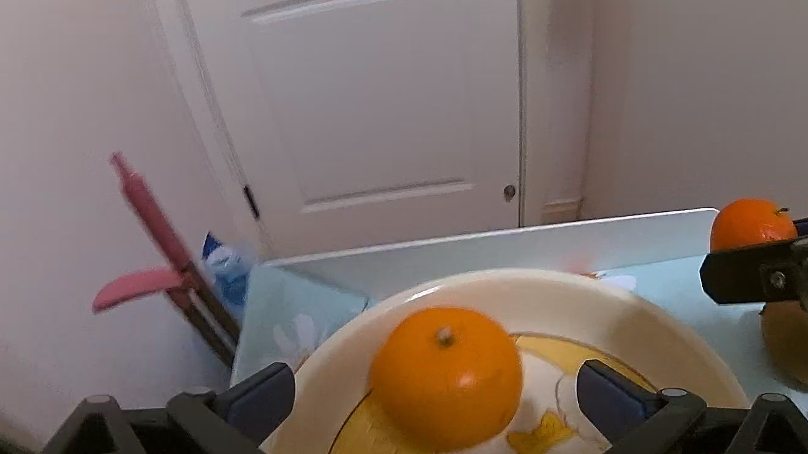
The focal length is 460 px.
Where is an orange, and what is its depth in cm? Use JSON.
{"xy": [446, 376], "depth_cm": 16.2}
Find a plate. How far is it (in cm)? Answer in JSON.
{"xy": [337, 440], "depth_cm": 18.9}
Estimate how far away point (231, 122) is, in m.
1.045
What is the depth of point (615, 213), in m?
1.105
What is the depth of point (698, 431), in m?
0.081
